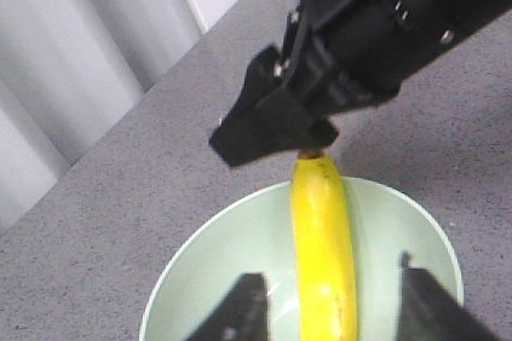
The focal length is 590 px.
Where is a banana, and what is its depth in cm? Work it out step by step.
Pixel: (320, 213)
Endpoints: (301, 307), (356, 305)
Size in the image = √((356 − 301)² + (307 − 305)²) = 55 px
Real size ≈ 3.8 cm
Distance from the camera = focal length × real size / size in the image = 590 × 3.8 / 55 = 40.8 cm
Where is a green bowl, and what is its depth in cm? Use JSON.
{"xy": [247, 238], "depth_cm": 43.1}
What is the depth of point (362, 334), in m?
0.402
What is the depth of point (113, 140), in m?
0.659
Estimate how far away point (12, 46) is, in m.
0.598
